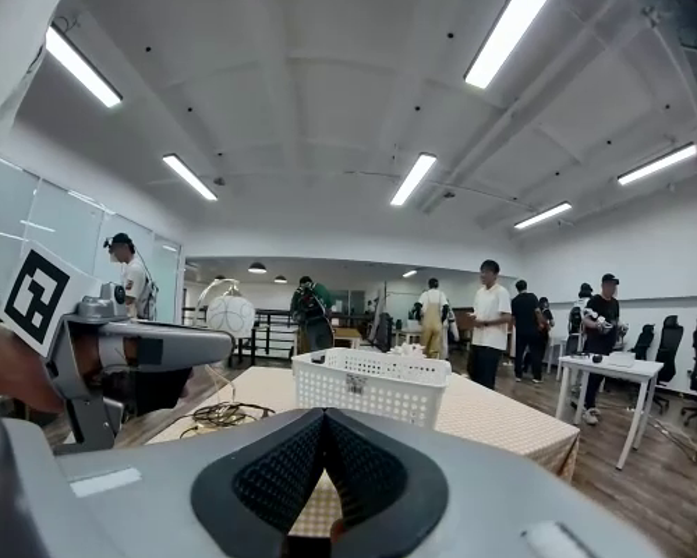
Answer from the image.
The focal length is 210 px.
### Please tell me the depth of pixel (314, 106) as seen from the camera.
(1) 483 cm
(2) 1007 cm
(3) 111 cm
(4) 232 cm
4

### Which is at a greater distance from the camera, pixel (257, 251) or pixel (147, 253)?
(1) pixel (147, 253)
(2) pixel (257, 251)
2

### Find the distance between pixel (147, 253) and pixel (314, 106).
(1) 178 cm
(2) 347 cm
2

